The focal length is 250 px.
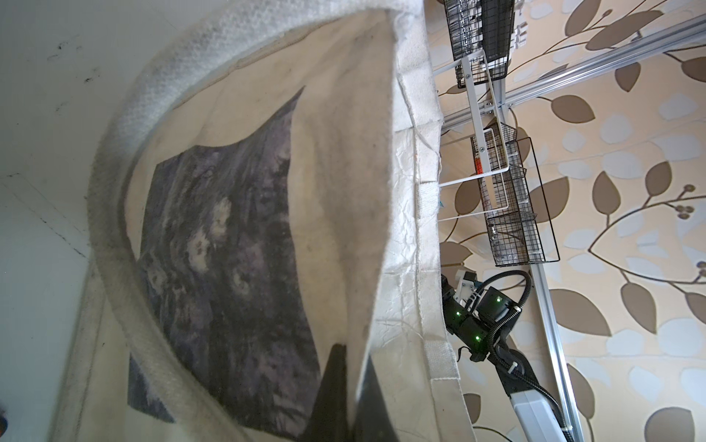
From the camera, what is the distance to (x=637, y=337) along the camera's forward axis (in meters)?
0.596

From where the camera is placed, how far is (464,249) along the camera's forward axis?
82.7 centimetres

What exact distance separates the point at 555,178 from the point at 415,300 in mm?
727

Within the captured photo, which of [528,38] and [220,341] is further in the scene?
[528,38]

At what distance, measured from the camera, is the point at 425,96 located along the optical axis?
21.8 centimetres

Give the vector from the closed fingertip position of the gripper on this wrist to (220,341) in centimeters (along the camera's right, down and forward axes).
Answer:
(-7.8, 1.6, 5.2)

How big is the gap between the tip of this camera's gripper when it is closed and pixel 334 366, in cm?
1.9

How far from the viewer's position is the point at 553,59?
68.7cm

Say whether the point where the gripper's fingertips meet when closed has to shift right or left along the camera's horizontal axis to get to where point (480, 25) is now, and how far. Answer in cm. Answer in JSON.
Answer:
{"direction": "right", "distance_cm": 20.4}

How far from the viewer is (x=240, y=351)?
0.139 meters

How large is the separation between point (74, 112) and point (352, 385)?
34.6cm

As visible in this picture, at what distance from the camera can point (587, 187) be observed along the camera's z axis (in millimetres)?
683

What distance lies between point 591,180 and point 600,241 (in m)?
0.159

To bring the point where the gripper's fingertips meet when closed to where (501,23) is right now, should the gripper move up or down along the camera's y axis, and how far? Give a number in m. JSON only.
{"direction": "up", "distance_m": 0.340}

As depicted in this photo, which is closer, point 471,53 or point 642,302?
point 471,53

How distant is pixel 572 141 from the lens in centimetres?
71.7

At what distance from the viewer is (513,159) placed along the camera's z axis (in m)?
0.757

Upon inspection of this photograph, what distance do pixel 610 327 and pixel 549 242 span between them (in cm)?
22.9

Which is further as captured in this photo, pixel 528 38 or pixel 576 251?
pixel 576 251

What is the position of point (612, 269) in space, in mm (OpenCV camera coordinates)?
(673, 115, 634)

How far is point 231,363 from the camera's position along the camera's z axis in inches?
5.57

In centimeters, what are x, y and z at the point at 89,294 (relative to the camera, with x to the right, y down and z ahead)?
(-24.1, 6.3, 22.5)

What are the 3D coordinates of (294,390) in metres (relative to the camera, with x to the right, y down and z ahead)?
(-0.028, 0.077, 0.120)

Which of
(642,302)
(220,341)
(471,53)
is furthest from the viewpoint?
(642,302)

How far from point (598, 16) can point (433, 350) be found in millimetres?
823

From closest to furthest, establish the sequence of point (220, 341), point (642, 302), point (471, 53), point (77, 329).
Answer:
point (220, 341) < point (77, 329) < point (471, 53) < point (642, 302)
